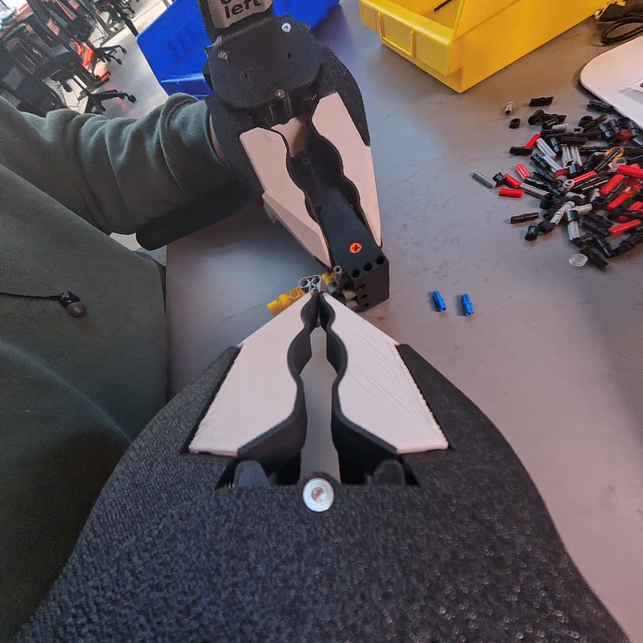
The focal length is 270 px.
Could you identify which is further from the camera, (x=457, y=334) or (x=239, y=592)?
(x=457, y=334)

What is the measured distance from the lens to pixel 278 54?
17.0cm

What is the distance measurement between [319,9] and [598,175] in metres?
0.522

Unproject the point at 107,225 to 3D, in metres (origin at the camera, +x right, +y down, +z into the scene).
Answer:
(-0.269, -0.121, 0.340)

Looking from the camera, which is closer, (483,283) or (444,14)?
(483,283)

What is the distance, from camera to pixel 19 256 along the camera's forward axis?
194mm

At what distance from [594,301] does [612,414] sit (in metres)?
0.066

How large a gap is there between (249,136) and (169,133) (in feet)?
0.501

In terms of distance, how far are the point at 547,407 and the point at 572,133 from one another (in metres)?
0.212

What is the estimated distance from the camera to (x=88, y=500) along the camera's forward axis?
0.160 m

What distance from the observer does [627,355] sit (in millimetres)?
147

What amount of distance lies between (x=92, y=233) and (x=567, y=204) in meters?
0.392

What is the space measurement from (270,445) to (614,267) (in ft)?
0.745

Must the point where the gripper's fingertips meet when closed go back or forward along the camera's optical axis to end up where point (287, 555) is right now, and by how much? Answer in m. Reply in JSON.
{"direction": "back", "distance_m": 0.109}

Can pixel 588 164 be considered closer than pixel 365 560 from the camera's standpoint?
No

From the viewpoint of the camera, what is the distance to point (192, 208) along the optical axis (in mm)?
330

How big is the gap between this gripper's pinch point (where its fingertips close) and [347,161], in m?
0.091

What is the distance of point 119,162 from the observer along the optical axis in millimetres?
286

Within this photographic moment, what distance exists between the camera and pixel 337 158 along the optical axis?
0.572ft

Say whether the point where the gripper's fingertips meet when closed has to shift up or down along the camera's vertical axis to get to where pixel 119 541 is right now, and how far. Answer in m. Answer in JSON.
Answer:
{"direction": "down", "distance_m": 0.054}

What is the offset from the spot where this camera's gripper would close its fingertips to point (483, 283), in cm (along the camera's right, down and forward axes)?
(11.4, -1.3, 3.8)

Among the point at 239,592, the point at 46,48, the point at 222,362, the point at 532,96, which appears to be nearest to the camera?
the point at 239,592

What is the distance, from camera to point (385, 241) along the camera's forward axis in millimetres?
234

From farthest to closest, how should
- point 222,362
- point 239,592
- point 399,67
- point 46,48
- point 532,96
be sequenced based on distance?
1. point 46,48
2. point 399,67
3. point 532,96
4. point 222,362
5. point 239,592

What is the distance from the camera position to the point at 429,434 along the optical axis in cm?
6.7

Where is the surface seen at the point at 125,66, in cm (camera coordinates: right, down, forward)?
(-251.6, -327.3, 346.7)

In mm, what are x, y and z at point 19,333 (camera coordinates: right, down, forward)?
(-195, 7, 174)
